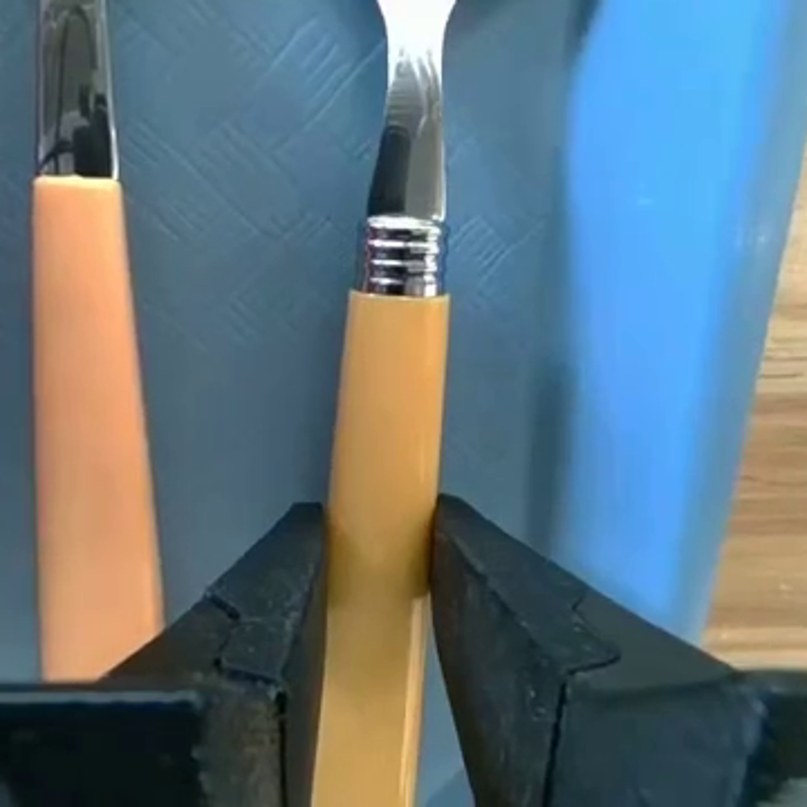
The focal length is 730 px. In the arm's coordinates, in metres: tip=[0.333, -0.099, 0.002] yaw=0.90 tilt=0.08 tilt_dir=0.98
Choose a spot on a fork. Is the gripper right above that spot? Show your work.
Fork: pixel (95, 384)
Spot straight below the gripper: (384, 530)
Offset right in the image ≈ -0.040 m
Offset up in the image ≈ 0.025 m
Image right, in the arm's axes = (cos(yaw), sin(yaw)) = (cos(0.90), sin(0.90)) = (0.622, 0.783)
Image up, in the arm's axes = (-sin(yaw), cos(yaw)) = (-0.783, 0.622)
Move = offset right * image right + offset up * image up = -0.040 * (0.622, 0.783) + 0.025 * (-0.783, 0.622) = (-0.044, -0.016) m
New position = tip + move = (0.333, -0.099) + (-0.044, -0.016) = (0.289, -0.115) m
Distance to move = sqrt((-0.044)^2 + (-0.016)^2) = 0.047 m
Lined up (within 0.02 m)? 0.047 >= 0.02, so no
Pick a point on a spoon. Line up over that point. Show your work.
Spoon: pixel (382, 427)
Spot straight below the gripper: (384, 530)
Offset right in the image ≈ -0.003 m
Offset up in the image ≈ 0.020 m
Image right, in the arm's axes = (cos(yaw), sin(yaw)) = (cos(0.90), sin(0.90)) = (0.622, 0.783)
Image up, in the arm's axes = (-sin(yaw), cos(yaw)) = (-0.783, 0.622)
Move = offset right * image right + offset up * image up = -0.003 * (0.622, 0.783) + 0.020 * (-0.783, 0.622) = (-0.018, 0.010) m
New position = tip + move = (0.333, -0.099) + (-0.018, 0.010) = (0.315, -0.089) m
Distance to move = sqrt((-0.018)^2 + 0.010^2) = 0.021 m
Already lined up (within 0.02 m)? 0.021 >= 0.02, so no
